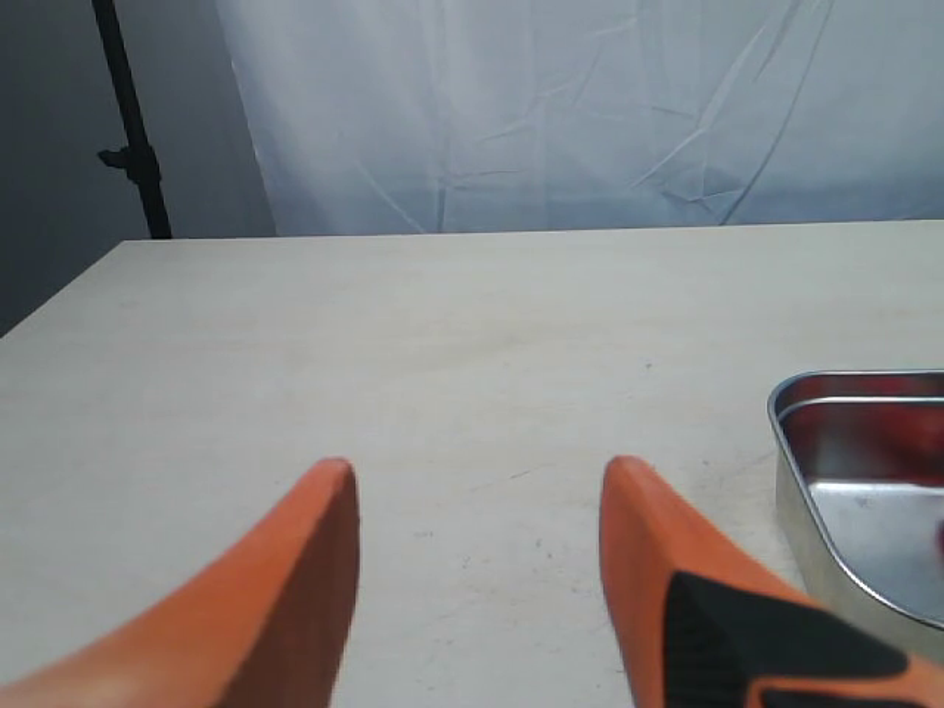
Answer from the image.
required lateral move for the box @ (782,428): right
forward distance from the fingertips along the gripper's axis to the box @ (782,428) (inches): 8.6
